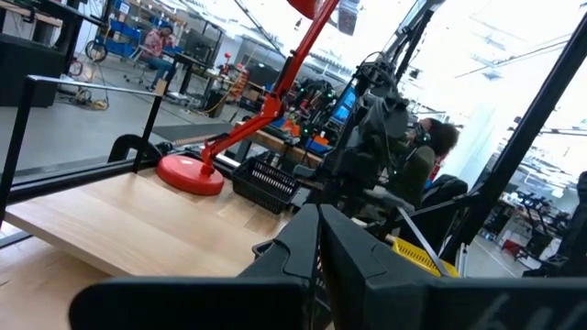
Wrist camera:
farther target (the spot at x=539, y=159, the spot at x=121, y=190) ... spot at x=539, y=159
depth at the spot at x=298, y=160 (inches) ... 71.9
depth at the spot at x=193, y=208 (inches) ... 18.1
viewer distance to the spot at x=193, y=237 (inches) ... 15.3
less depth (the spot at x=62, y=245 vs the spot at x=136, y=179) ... spot at x=62, y=245
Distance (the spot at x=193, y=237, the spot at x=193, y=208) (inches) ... 3.1
